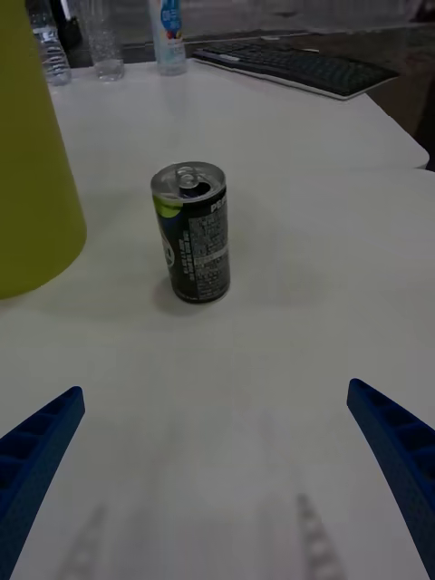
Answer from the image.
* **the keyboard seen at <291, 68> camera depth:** 26.6 inches
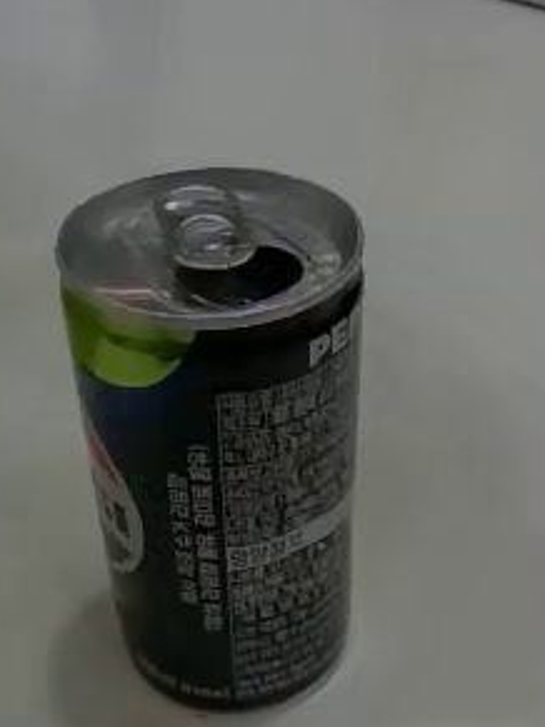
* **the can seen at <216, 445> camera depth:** 6.5 inches
